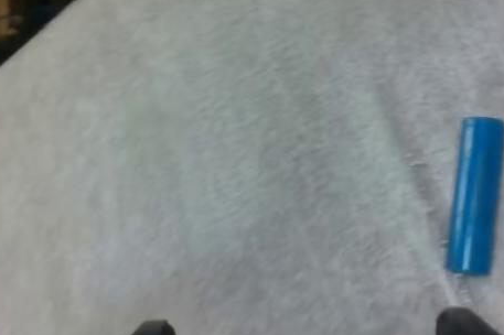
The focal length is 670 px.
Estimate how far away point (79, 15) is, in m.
0.497
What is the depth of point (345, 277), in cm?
31.6
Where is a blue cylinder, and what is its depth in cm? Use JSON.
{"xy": [471, 229], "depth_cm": 27.4}
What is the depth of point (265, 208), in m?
0.354
